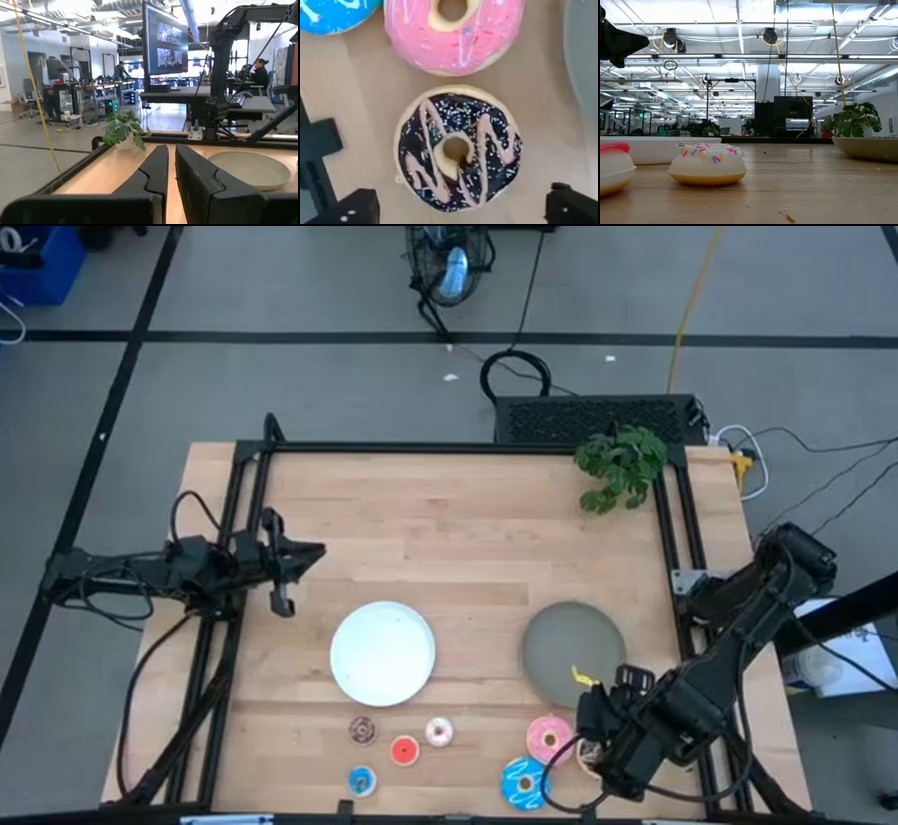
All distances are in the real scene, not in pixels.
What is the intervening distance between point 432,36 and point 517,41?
59mm

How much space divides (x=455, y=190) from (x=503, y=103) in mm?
67

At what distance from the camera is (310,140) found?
25.0 centimetres

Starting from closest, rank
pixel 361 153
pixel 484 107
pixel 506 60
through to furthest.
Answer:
pixel 484 107, pixel 506 60, pixel 361 153

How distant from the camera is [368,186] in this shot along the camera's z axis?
26.3cm

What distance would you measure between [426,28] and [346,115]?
9.1 centimetres

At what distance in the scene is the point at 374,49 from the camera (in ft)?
0.794

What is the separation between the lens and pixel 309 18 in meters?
0.212

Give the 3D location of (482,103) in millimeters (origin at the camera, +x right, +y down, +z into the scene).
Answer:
(20, -5, 216)

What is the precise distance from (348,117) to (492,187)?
11.4 cm

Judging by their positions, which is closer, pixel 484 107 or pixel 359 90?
pixel 484 107

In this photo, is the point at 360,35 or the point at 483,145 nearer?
the point at 483,145

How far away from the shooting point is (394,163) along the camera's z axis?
25.7 cm

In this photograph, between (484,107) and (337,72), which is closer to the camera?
(484,107)

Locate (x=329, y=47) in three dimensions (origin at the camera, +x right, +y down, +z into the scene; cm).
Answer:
(-8.3, -4.5, 24.4)

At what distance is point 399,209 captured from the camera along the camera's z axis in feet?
0.868

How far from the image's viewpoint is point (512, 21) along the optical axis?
205mm

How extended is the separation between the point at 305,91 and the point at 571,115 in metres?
0.186

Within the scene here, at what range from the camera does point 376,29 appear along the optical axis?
0.785 ft

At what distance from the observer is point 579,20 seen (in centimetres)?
22.0

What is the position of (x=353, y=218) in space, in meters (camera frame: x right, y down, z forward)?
(-0.021, 0.024, 0.077)

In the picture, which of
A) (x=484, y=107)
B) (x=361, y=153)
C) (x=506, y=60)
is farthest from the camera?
(x=361, y=153)

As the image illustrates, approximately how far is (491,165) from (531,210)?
6.1 cm
